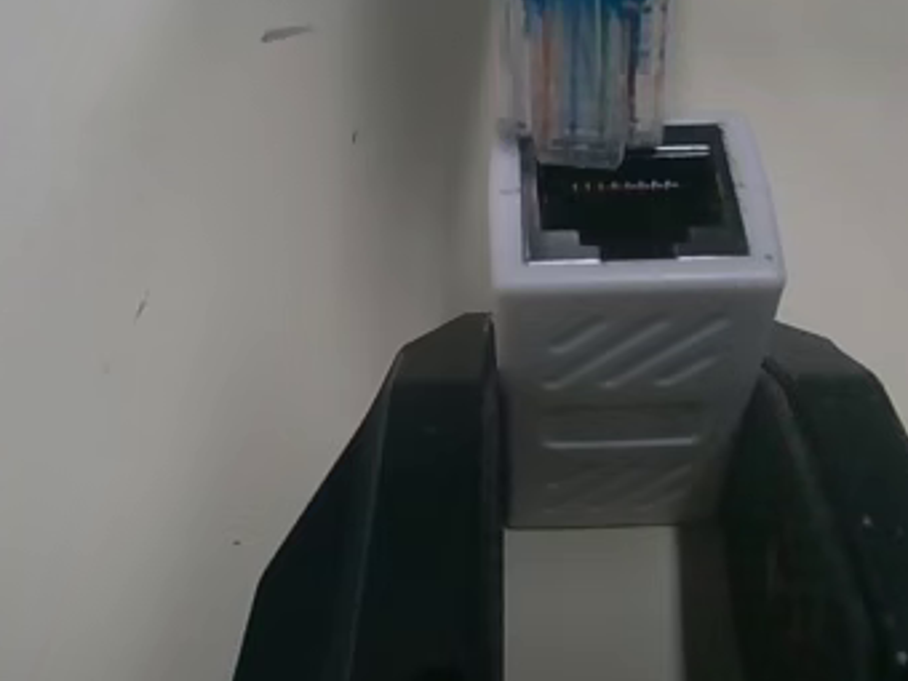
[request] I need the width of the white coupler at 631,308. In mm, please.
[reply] 19 millimetres
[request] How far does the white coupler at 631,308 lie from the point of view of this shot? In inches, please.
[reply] 2.9 inches
